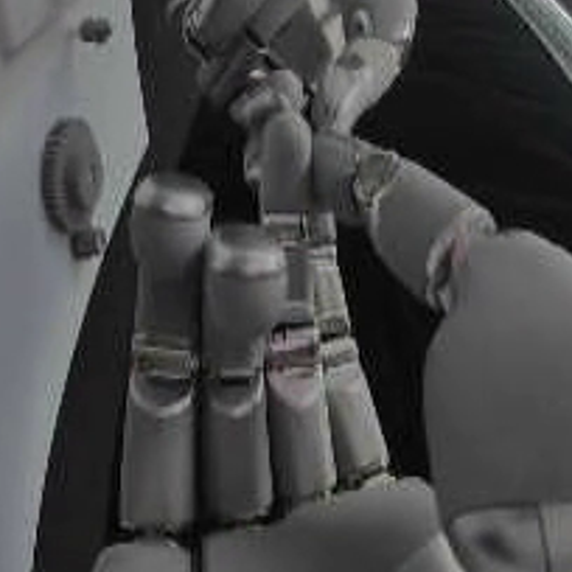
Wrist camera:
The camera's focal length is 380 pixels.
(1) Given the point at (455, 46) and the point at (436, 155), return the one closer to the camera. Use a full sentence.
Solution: Of the point at (455, 46) and the point at (436, 155), the one in front from the camera's view is the point at (436, 155).
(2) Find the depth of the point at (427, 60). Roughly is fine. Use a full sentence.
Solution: The point at (427, 60) lies at roughly 1.4 meters from the camera.
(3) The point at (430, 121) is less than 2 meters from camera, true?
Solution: Yes.
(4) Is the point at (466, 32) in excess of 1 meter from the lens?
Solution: Yes.
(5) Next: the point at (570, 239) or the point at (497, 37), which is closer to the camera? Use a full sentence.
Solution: Weighing the point at (570, 239) against the point at (497, 37) for camera distance, the nearer is the point at (570, 239).
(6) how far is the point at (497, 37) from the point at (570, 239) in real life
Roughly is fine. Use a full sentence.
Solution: The segment joining the point at (570, 239) and the point at (497, 37) has a length of 1.1 meters.
